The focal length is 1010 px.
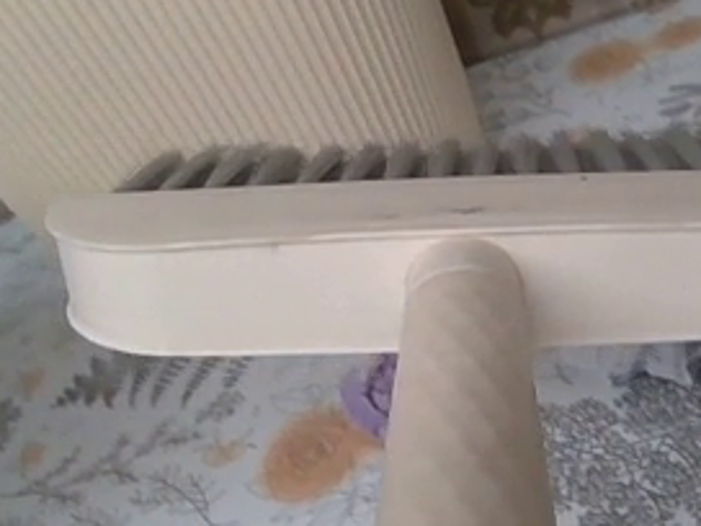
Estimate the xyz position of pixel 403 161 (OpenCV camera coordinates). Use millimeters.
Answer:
(11, -20, 204)

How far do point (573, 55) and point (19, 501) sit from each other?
354mm

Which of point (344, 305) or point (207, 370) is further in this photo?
point (207, 370)

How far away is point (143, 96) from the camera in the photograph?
0.385 meters

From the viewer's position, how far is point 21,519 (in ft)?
1.444

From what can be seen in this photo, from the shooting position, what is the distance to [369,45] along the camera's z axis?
39.5 centimetres

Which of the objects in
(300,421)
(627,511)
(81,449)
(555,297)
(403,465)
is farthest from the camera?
(81,449)

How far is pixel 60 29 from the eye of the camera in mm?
367

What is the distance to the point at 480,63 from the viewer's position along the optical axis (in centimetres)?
62.5

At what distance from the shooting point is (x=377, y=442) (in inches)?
15.11

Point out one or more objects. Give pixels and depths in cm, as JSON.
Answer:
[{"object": "cream brush", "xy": [470, 259], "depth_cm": 16.4}]

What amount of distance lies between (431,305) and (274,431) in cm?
27.1

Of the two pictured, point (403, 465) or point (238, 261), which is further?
point (238, 261)

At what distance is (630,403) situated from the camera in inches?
13.56

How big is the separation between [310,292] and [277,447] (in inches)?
9.38

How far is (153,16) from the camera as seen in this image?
365mm

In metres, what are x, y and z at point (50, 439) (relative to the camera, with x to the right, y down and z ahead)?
(-0.138, 0.082, 0.475)

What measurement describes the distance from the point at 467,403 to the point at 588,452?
228mm
